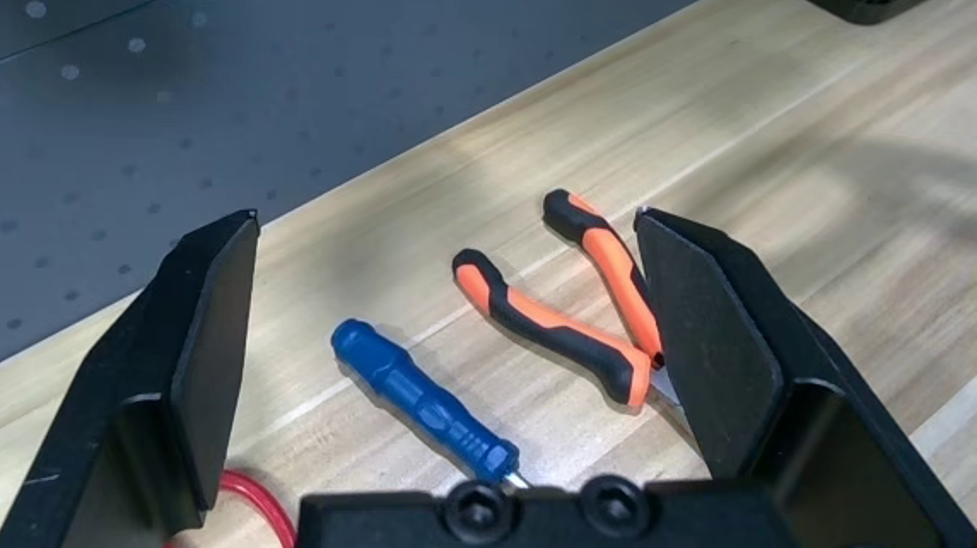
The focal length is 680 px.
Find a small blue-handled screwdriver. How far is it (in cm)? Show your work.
Pixel: (380, 359)
Opposite edges: (417, 424), (446, 391)
Size in pixels = sqrt((446 - 417)^2 + (424 - 391)^2) = 44 px
True size: about 1.6 cm
Depth = focal length * true size / size in pixels = 680 * 1.6 / 44 = 24.7 cm
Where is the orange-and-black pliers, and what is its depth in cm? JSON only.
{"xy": [625, 367], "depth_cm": 25.5}
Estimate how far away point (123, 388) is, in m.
0.08
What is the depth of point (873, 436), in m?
0.07
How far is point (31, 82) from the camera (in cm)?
22.6
